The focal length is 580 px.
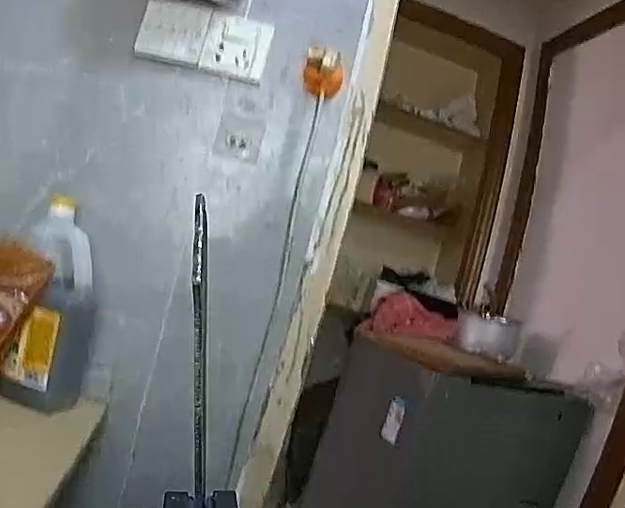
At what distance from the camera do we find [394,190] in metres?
2.150

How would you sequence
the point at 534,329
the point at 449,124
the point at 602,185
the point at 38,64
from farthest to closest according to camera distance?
the point at 449,124 → the point at 534,329 → the point at 602,185 → the point at 38,64

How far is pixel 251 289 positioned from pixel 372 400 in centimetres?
74.5

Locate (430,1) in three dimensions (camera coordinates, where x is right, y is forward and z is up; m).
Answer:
(0.489, 2.061, 0.982)

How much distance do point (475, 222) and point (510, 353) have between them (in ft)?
2.236

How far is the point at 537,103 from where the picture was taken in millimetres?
2018

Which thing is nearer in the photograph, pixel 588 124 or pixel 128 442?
pixel 128 442

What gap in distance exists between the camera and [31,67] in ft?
2.237

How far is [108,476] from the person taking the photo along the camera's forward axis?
0.707 meters

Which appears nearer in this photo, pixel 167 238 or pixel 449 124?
pixel 167 238

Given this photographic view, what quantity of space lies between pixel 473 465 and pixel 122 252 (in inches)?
35.94

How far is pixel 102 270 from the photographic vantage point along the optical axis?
0.703 meters

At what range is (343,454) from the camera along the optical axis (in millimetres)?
1436

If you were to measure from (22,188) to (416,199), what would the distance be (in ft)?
5.486

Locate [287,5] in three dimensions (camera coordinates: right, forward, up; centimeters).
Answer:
(-2.0, 74.4, 34.4)

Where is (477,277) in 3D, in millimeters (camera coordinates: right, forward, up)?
(613, 2082, -69)

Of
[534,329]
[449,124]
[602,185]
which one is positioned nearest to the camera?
[602,185]

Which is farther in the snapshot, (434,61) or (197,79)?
(434,61)

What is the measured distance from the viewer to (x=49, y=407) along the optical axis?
1.965ft

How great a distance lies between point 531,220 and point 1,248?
173.1 cm

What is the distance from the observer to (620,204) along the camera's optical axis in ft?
4.713

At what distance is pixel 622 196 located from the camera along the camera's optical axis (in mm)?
1438

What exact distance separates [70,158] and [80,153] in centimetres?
1.4
